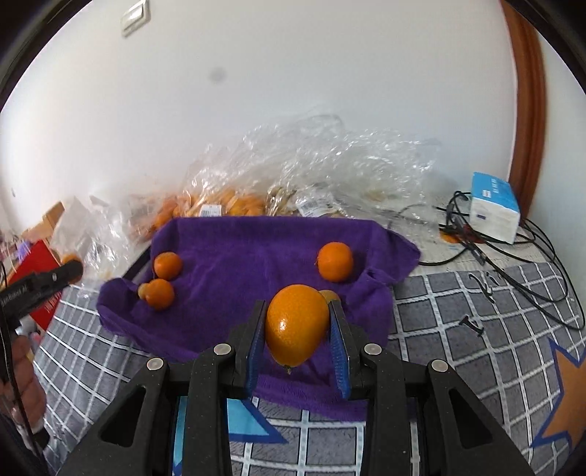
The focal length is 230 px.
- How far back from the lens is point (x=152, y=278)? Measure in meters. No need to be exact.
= 0.27
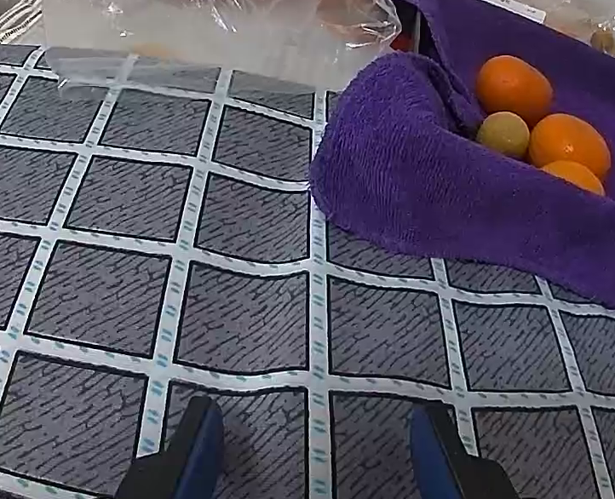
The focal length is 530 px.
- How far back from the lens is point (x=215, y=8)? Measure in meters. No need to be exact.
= 0.24
